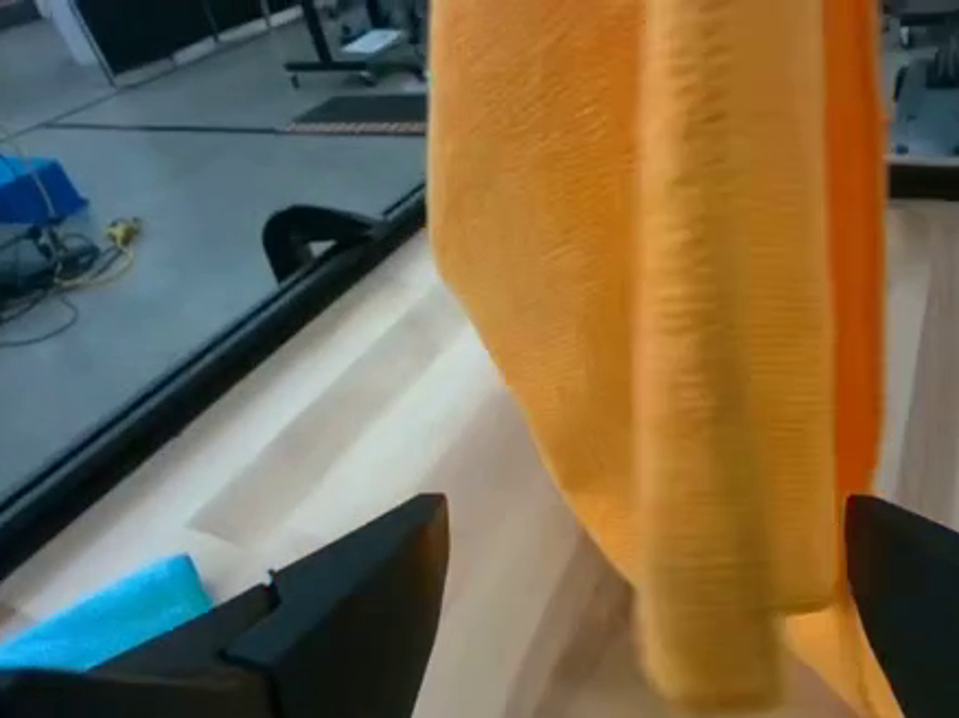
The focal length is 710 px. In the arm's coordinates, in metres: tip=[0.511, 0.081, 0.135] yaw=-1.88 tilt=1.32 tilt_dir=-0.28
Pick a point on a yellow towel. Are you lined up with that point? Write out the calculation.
Yellow towel: at (655, 226)
Where the gripper would land, going straight down: (647, 523)
Error right in the image: about 0.005 m
Error up in the image: about 0.018 m
Image right, in the arm's axes = (cos(yaw), sin(yaw)) = (cos(-1.88), sin(-1.88)) = (-0.304, -0.953)
Image up, in the arm's axes = (-sin(yaw), cos(yaw)) = (0.953, -0.304)
Move = error right * image right + error up * image up = 0.005 * (-0.304, -0.953) + 0.018 * (0.953, -0.304) = (0.016, -0.010) m
Goal = tip + move = (0.511, 0.081) + (0.016, -0.010) = (0.527, 0.071) m
Distance to move = sqrt(0.016^2 + (-0.010)^2) = 0.019 m
Lined up (within 0.02 m)? 0.019 < 0.02, so yes
